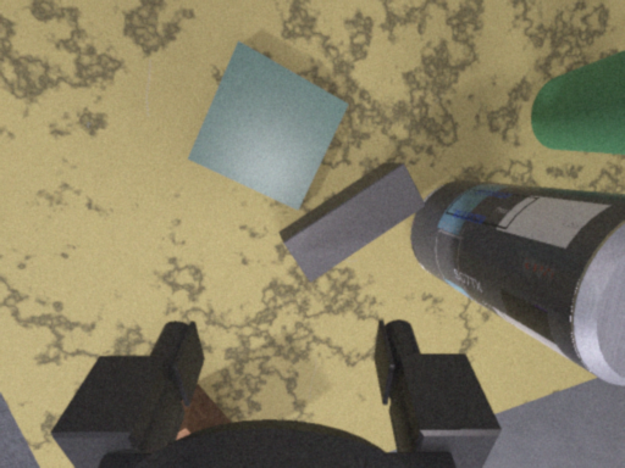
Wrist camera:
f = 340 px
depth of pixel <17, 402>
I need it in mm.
199
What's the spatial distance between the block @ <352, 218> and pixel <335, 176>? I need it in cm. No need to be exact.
4
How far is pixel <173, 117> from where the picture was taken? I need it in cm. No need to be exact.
18
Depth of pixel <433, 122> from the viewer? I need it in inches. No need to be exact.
8
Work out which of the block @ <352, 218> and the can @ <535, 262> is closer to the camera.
can
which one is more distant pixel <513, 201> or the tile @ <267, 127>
tile @ <267, 127>
